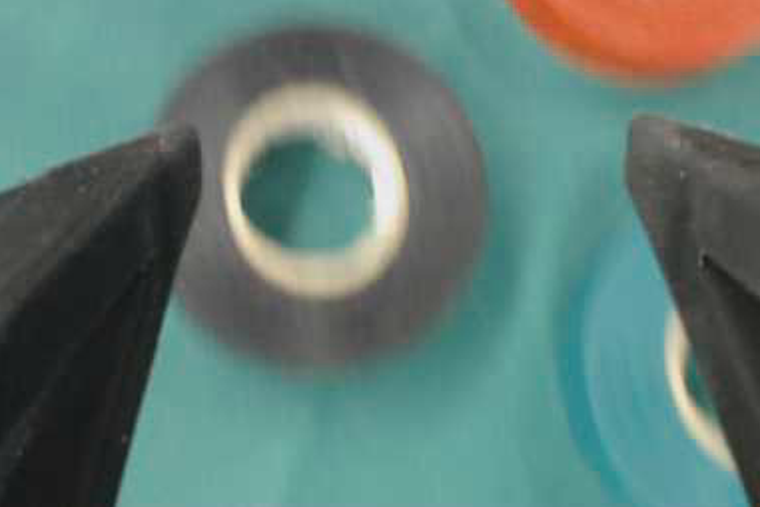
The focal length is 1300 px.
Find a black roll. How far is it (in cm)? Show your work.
Position in the image: (322, 192)
Edges: (316, 28), (340, 364)
Span in pixels = √((340 − 316)² + (364 − 28)²) = 337 px
True span ≈ 6.9 cm
Distance = focal length × true span ÷ span in pixels = 1300 × 6.9 ÷ 337 = 26.6 cm
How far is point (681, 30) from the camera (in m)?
0.279
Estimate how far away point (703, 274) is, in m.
0.133
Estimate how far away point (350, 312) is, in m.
0.256
